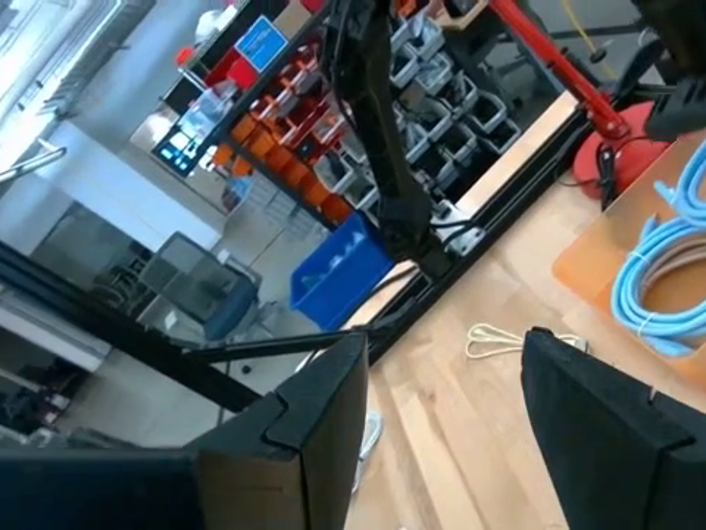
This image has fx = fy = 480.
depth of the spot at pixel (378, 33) 0.468 meters
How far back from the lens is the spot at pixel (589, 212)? 0.589 meters
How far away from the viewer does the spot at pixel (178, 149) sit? 4.948 meters
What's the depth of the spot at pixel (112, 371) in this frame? 5.377 meters
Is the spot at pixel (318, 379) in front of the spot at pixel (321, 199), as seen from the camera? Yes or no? yes
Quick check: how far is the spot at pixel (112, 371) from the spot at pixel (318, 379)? 5.995 meters
